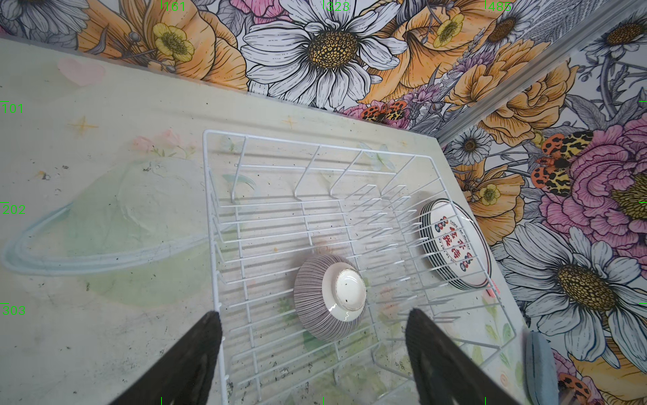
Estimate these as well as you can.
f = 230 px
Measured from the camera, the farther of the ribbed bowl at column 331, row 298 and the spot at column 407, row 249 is the spot at column 407, row 249.
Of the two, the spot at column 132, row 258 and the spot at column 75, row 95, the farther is the spot at column 75, row 95.
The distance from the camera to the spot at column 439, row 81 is 60.9 cm.
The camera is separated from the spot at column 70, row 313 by 23.1 cm.
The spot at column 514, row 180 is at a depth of 67.1 cm.
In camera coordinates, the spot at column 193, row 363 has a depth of 7.5 cm.
